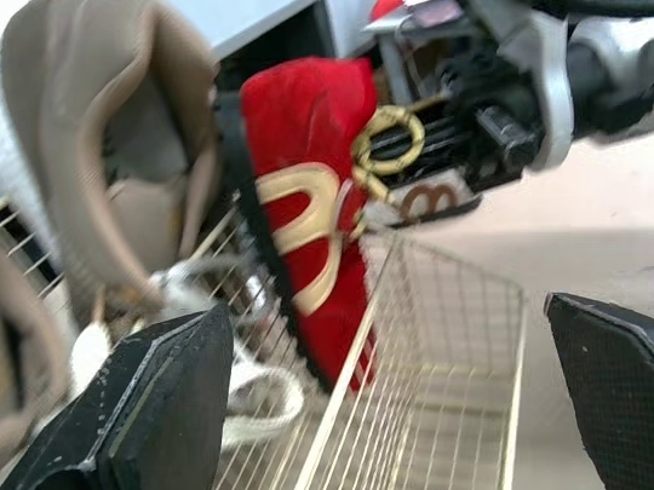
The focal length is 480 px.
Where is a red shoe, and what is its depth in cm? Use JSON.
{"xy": [307, 108], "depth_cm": 17.9}
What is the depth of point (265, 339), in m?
0.22
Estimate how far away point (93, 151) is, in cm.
16.1
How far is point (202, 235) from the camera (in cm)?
20.8
